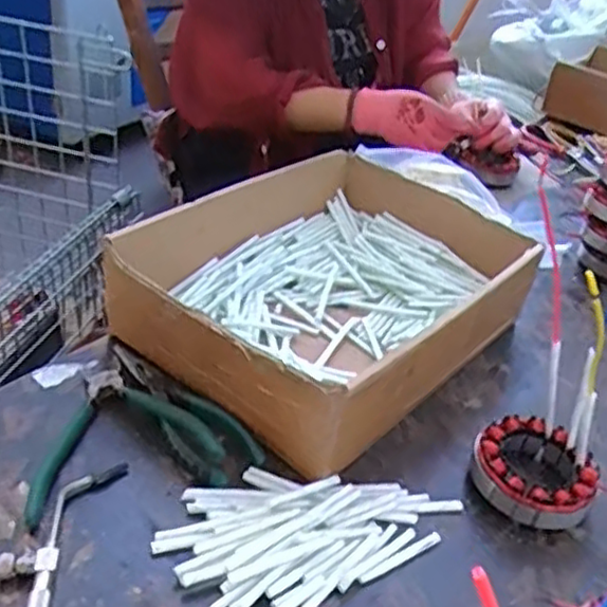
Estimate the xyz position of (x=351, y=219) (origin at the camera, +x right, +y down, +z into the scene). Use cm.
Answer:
(5.0, -8.7, 74.7)

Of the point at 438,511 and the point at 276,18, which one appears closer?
the point at 438,511

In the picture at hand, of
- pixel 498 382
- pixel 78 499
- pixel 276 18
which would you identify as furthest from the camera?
pixel 276 18

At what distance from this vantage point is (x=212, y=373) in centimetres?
53.3

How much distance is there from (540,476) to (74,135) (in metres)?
1.012

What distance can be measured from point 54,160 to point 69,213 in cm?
11.7

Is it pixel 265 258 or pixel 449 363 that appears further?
pixel 265 258

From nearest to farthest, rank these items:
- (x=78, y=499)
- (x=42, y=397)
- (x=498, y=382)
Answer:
(x=78, y=499), (x=42, y=397), (x=498, y=382)

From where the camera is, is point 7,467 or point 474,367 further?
point 474,367

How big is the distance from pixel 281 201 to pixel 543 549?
38.9 cm

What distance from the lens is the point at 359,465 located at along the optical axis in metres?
0.519

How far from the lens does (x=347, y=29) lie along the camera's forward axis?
3.479 ft

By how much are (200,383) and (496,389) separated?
25.1 centimetres

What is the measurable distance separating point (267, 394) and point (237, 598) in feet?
0.428

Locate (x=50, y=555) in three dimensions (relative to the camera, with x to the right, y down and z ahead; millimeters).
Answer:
(-146, 146, 422)

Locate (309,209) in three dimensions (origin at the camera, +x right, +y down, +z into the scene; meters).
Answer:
(0.006, -0.096, 0.735)

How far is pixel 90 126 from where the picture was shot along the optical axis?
123.5 centimetres

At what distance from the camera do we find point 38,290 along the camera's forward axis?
1042 mm

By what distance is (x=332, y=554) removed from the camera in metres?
0.446

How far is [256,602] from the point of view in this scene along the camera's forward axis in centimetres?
41.9

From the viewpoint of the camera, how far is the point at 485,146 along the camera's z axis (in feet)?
3.093

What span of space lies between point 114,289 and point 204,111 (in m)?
0.651

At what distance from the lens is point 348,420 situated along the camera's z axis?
0.477m
